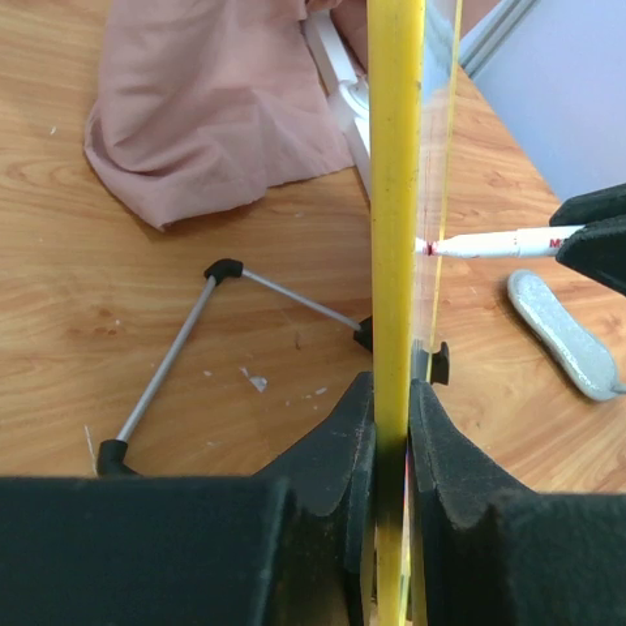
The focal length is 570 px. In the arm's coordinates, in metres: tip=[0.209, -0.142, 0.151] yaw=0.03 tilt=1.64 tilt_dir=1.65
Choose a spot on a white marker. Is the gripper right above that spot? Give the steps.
White marker: pixel (528, 241)
Spot straight below the gripper: (190, 567)
Gap right in the image ~ 0.034 m
Gap up in the image ~ 0.058 m
Image right, in the arm's axes = (cos(yaw), sin(yaw)) = (cos(0.03), sin(0.03)) = (1.000, 0.030)
Image up, in the arm's axes = (-sin(yaw), cos(yaw)) = (-0.030, 1.000)
Move = gap right * image right + gap up * image up = 0.034 * (1.000, 0.030) + 0.058 * (-0.030, 1.000) = (0.032, 0.059) m
New position = tip + move = (0.209, -0.142) + (0.032, 0.059) = (0.241, -0.083) m
Distance to move = sqrt(0.032**2 + 0.059**2) = 0.067 m
Lined up (within 0.02 m)? 0.067 >= 0.02, so no
